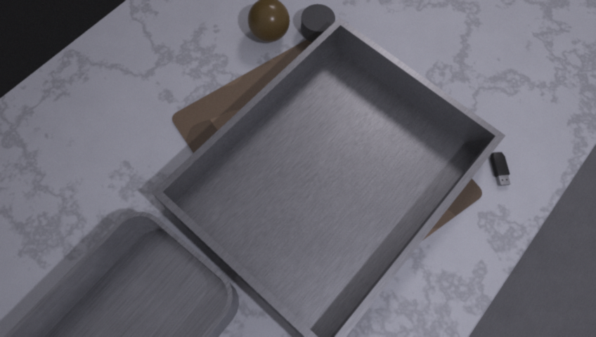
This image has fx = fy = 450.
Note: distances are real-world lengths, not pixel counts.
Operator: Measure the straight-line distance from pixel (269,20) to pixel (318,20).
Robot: 7 centimetres
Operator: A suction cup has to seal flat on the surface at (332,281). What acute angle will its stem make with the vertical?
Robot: 0°
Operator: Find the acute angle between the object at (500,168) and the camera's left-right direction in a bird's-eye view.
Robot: 85°
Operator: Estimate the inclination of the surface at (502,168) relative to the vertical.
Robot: 89°
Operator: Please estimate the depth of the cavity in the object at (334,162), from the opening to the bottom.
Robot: 5 centimetres
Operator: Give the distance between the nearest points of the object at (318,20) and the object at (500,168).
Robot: 26 centimetres
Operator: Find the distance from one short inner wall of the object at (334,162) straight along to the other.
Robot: 29 centimetres
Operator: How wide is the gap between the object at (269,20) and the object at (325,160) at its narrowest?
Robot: 5 centimetres
